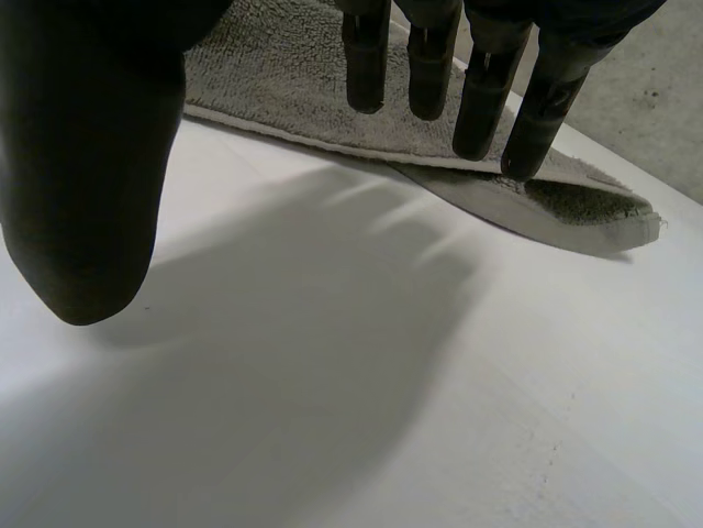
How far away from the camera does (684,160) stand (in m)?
0.53

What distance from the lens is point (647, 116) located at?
0.54 metres

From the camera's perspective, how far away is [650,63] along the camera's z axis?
0.52 metres

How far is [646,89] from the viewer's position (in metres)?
0.53

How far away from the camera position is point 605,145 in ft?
1.86

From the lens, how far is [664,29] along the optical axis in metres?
0.50

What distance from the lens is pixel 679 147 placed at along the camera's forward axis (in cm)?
52.7
